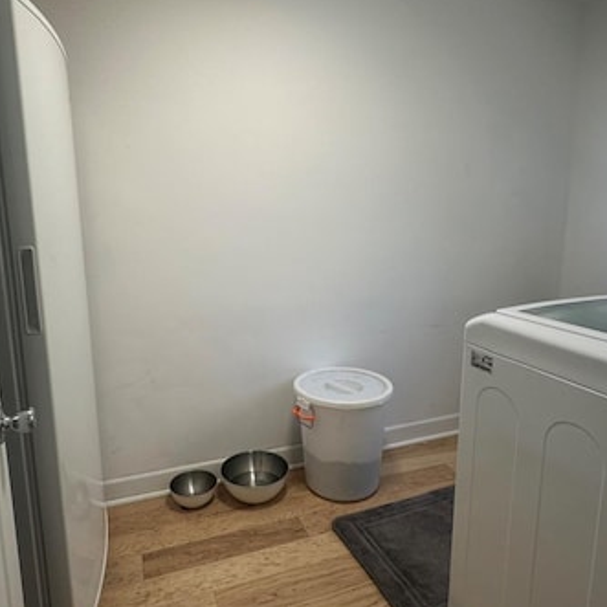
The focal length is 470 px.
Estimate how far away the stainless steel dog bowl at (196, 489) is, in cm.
202.9
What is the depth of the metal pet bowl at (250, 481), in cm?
212.1
